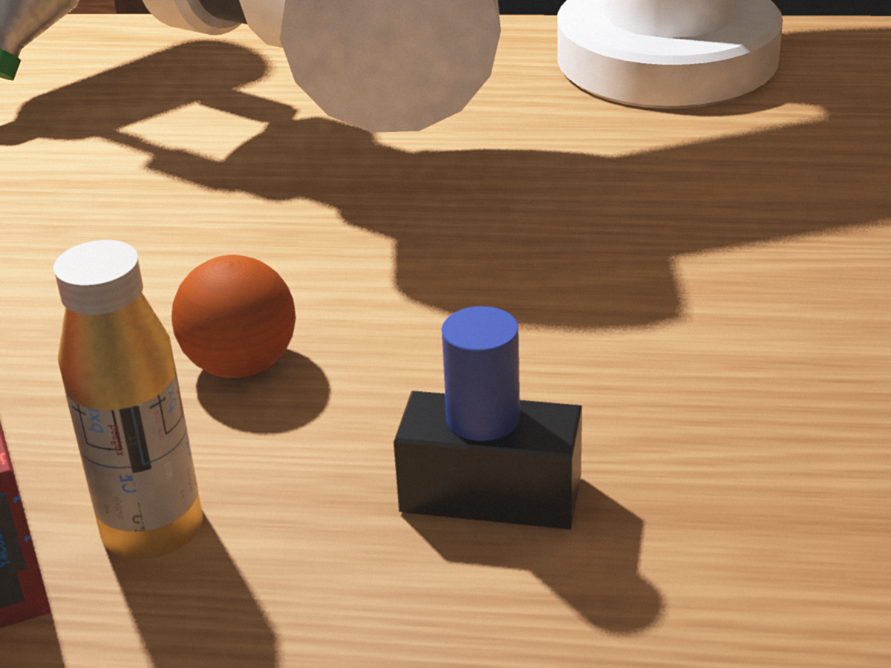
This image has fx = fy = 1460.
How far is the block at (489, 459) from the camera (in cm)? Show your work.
Real size ~ 7.4 cm
Opposite edges: (394, 451), (580, 467)
Apparent size = sqrt((580 - 394)**2 + (467 - 451)**2) = 187 px
Depth = focal length * real size / apparent size = 1460 * 7.4 / 187 = 57.8 cm
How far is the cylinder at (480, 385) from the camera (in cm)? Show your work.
Real size ~ 5.2 cm
Opposite edges: (479, 306), (482, 440)
Apparent size = sqrt((482 - 479)**2 + (440 - 306)**2) = 134 px
Depth = focal length * real size / apparent size = 1460 * 5.2 / 134 = 56.7 cm
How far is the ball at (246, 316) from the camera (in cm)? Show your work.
Real size ~ 5.5 cm
Opposite edges: (171, 316), (295, 316)
Apparent size = 295 - 171 = 124 px
Depth = focal length * real size / apparent size = 1460 * 5.5 / 124 = 64.8 cm
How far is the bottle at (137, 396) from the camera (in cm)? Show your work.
Real size ~ 4.1 cm
Opposite edges: (69, 410), (179, 388)
Apparent size = sqrt((179 - 69)**2 + (410 - 388)**2) = 112 px
Depth = focal length * real size / apparent size = 1460 * 4.1 / 112 = 53.4 cm
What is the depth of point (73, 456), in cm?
63.7
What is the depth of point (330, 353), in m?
0.692
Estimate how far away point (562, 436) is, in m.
0.572
